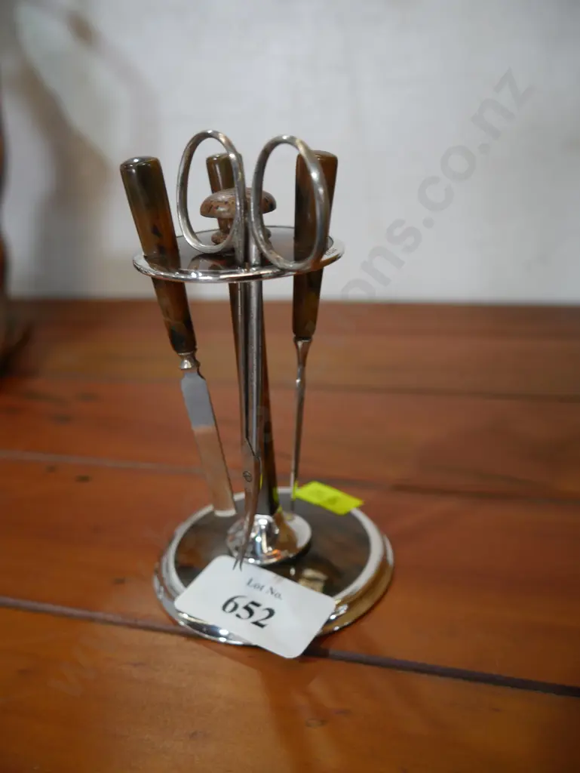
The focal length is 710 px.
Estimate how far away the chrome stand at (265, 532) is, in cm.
18.4
